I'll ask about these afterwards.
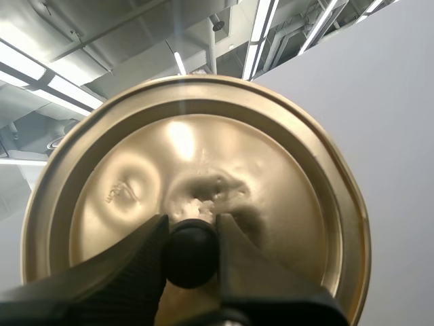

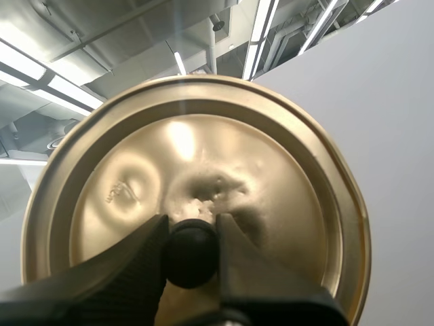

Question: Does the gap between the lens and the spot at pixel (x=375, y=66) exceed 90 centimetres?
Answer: No

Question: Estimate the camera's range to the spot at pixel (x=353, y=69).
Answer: Somewhere near 40 centimetres.

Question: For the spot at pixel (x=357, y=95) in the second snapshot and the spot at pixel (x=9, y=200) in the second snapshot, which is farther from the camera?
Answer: Looks like the spot at pixel (x=9, y=200) in the second snapshot.

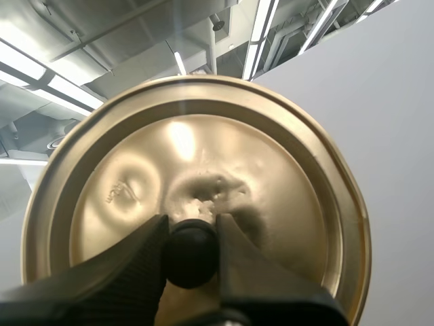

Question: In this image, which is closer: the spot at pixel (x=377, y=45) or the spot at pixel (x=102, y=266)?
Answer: The spot at pixel (x=102, y=266) is in front.

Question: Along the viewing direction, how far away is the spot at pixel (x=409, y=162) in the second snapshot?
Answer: Maybe 38 centimetres.

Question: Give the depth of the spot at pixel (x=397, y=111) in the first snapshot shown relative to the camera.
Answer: Somewhere near 39 centimetres.

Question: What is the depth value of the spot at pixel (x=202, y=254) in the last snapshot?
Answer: I'd say 12 centimetres.

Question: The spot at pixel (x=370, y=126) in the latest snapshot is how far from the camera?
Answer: The spot at pixel (x=370, y=126) in the latest snapshot sits about 39 centimetres away.

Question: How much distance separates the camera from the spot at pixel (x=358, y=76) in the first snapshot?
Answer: 40 centimetres from the camera.

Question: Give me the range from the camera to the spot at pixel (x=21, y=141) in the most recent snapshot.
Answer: Maybe 236 centimetres.

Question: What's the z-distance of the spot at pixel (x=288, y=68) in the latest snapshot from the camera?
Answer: Around 40 centimetres.

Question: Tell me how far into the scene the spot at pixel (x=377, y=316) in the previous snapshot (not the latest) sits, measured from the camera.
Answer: Looks like 36 centimetres.

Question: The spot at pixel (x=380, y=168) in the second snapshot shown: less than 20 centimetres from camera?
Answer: No

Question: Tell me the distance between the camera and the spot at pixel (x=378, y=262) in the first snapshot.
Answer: Depth: 37 centimetres.

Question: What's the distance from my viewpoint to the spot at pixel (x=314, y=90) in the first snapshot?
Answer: That's 40 centimetres.

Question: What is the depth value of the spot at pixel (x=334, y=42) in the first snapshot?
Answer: That's 41 centimetres.

